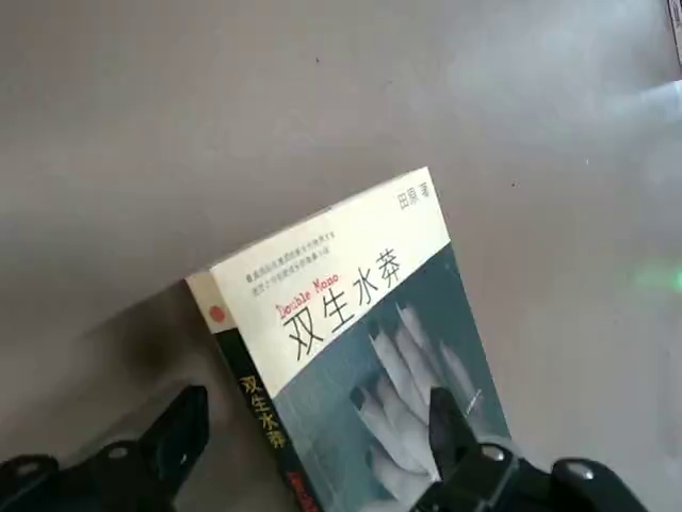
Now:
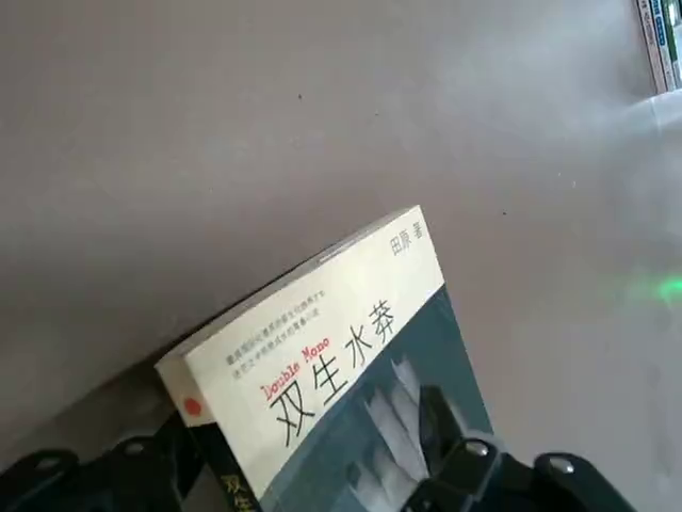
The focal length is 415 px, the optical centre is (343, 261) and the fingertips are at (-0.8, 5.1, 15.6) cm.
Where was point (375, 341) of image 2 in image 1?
[381, 285]
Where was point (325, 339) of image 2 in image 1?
[335, 275]
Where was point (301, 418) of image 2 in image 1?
[311, 340]
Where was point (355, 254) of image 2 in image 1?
[364, 204]
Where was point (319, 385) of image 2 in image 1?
[328, 314]
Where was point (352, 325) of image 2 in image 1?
[359, 267]
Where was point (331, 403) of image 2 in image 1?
[339, 332]
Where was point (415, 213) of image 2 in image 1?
[422, 174]
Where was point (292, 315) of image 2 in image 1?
[305, 249]
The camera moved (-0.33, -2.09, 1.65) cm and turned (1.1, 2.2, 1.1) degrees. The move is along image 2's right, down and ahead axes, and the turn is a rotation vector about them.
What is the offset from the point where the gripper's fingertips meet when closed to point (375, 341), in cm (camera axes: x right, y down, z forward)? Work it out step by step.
Match in image 1: (381, 285)
Lens distortion: small
With the camera's turn undone = (381, 285) rotated by (-1.1, -2.2, -1.1) degrees = (366, 292)
Parallax in y = 292 - 341 = -49 px
Pixels from centre = 292 - 261 = 31 px
Depth = (focal length · move down - pixels from centre · move ahead) / parallax = (415 · (-2.09) - 31 · 1.65) / (-49) = (-867.35 - 51.15) / (-49) = -918.5 / (-49) = 18.7 cm
Right of the camera = (x - centre x) · depth / focal length = (375 - 343) · 18.7 / 415 = 1.4 cm
Down from the camera = (y - centre y) · depth / focal length = (341 - 261) · 18.7 / 415 = 3.6 cm
Offset = (right, down, depth) - fingertips = (1.4, 3.6, 18.7) - (-0.8, 5.1, 15.6) = (2.2, -1.5, 3.1) cm
Is that point where the fingertips would close? no
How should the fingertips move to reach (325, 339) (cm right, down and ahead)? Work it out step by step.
Match in image 1: (335, 275)
Lens distortion: small
With the camera's turn undone = (335, 275) rotated by (-1.1, -2.2, -1.1) degrees = (319, 283)
Parallax in y = 283 - 339 = -56 px
Pixels from centre = 283 - 261 = 22 px
Depth = (focal length · move down - pixels from centre · move ahead) / parallax = (415 · (-2.09) - 22 · 1.65) / (-56) = (-867.35 - 36.3) / (-56) = -903.65 / (-56) = 16.1 cm
Right of the camera = (x - centre x) · depth / focal length = (325 - 343) · 16.1 / 415 = -0.7 cm
Down from the camera = (y - centre y) · depth / focal length = (339 - 261) · 16.1 / 415 = 3.0 cm
Offset = (right, down, depth) - fingertips = (-0.7, 3.0, 16.1) - (-0.8, 5.1, 15.6) = (0.1, -2.1, 0.5) cm
Is that point where the fingertips would close? no
